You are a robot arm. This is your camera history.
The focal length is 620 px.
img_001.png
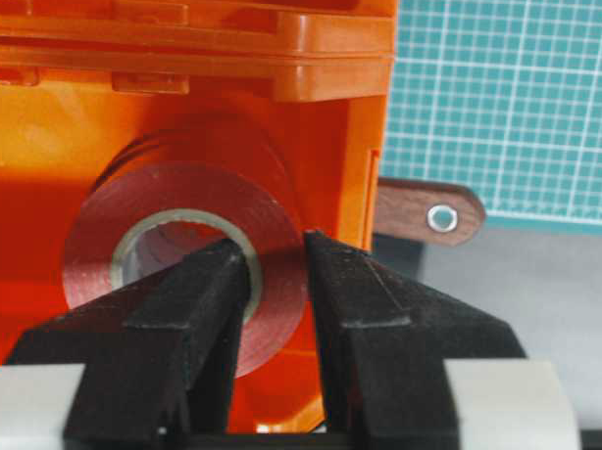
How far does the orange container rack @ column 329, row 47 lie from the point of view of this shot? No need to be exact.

Approx. 156 millimeters

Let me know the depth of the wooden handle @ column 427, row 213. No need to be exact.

Approx. 269 millimeters

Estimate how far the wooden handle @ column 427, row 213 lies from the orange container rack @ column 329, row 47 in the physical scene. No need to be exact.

Approx. 129 millimeters

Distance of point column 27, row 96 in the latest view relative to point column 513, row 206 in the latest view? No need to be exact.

Approx. 338 millimeters

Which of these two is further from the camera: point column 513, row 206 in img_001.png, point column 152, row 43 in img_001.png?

Point column 513, row 206 in img_001.png

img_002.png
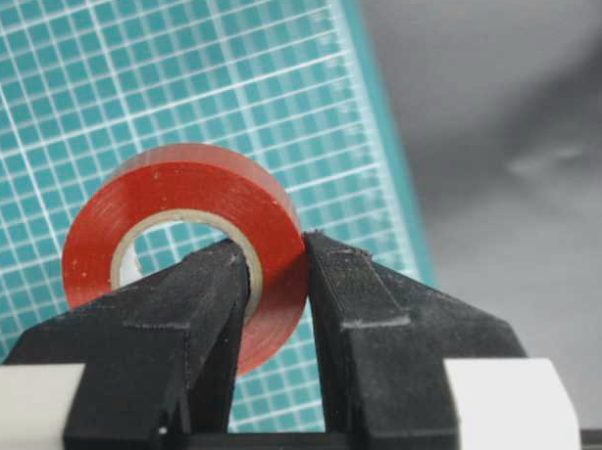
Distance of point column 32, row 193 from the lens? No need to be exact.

Approx. 293 millimeters

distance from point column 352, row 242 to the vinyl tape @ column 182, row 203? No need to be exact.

Approx. 164 millimeters

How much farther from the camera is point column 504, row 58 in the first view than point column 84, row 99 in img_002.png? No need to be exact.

135 millimeters

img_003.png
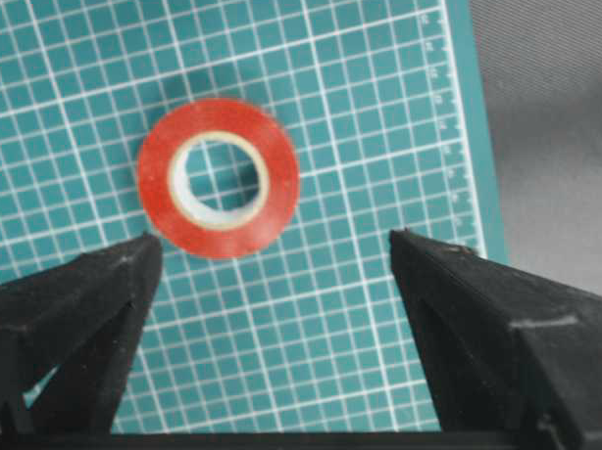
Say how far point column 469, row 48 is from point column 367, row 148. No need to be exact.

Approx. 57 millimeters

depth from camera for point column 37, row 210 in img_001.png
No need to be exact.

Approx. 246 millimeters

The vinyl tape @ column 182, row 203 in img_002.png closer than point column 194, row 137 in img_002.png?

Yes

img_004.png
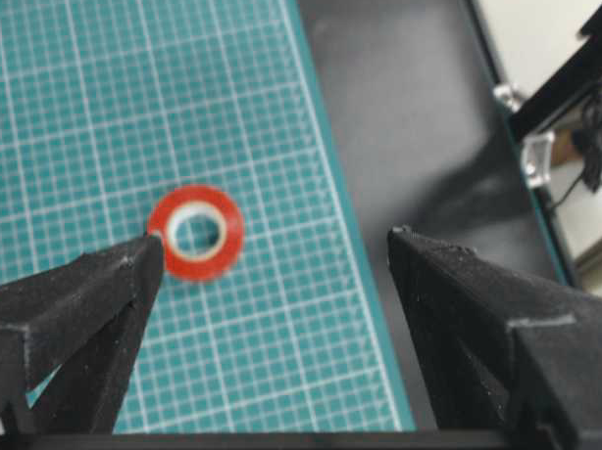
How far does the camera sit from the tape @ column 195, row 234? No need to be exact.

Approx. 414 millimeters

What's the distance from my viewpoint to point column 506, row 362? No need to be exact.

Approx. 89 millimeters

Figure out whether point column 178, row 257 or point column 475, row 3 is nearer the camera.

Point column 178, row 257

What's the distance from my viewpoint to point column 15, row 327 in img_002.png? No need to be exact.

Approx. 303 millimeters

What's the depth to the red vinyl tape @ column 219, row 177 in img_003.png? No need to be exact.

Approx. 262 millimeters

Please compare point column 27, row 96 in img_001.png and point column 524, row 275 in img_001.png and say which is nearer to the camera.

Point column 27, row 96 in img_001.png

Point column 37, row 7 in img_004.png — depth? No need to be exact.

Approx. 447 millimeters

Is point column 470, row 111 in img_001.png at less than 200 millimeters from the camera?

No

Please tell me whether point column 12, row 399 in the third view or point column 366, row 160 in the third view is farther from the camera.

Point column 366, row 160 in the third view

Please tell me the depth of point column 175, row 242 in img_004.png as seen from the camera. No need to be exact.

Approx. 403 millimeters

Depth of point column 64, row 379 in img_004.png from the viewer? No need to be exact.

Approx. 128 millimeters

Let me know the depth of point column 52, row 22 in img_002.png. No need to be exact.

Approx. 281 millimeters

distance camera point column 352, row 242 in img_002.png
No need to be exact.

Approx. 298 millimeters

